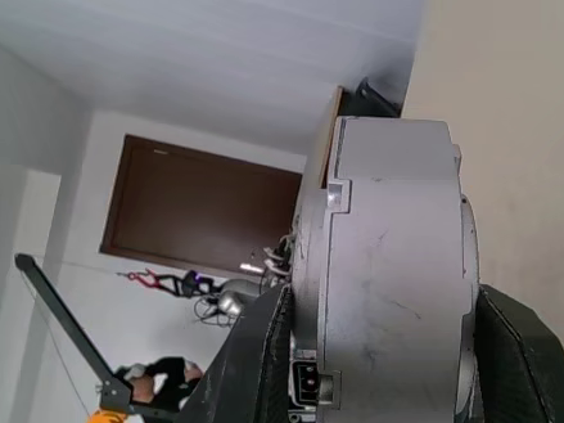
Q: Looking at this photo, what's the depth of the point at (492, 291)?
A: 0.091 m.
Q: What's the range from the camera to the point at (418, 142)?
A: 0.105 m.
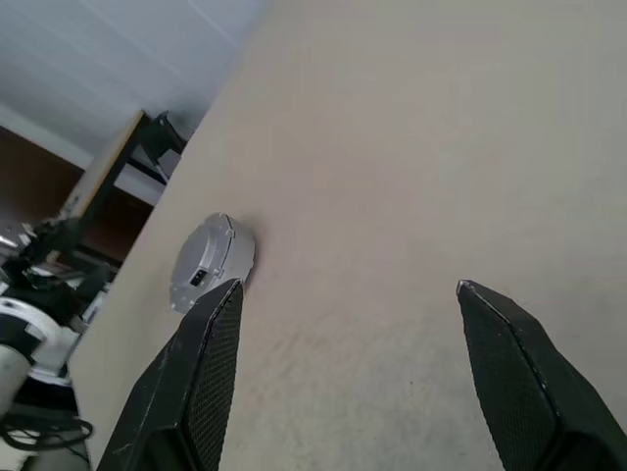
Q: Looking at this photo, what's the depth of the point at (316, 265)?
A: 0.248 m.
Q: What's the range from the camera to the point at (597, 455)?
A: 0.061 m.
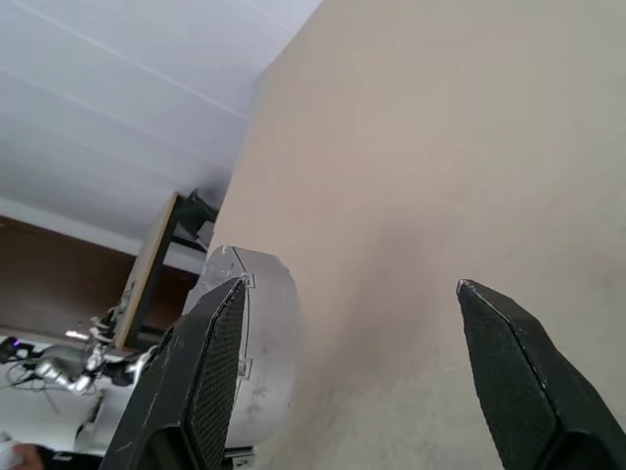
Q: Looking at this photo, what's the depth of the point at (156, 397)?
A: 0.064 m.
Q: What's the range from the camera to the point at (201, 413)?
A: 0.068 m.
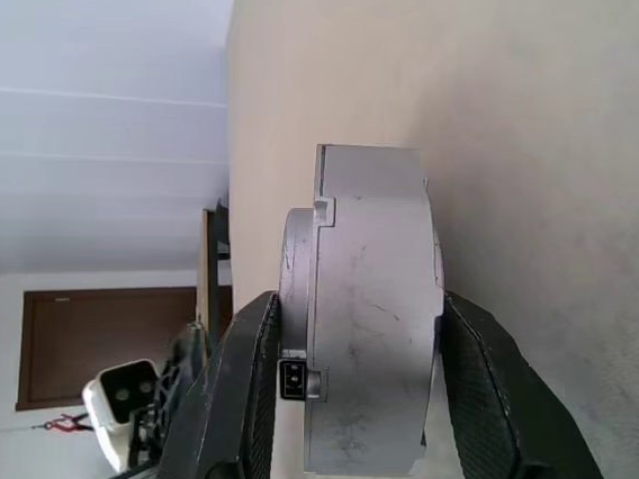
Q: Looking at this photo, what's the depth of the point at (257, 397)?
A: 0.070 m.
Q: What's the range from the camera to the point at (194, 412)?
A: 0.067 m.
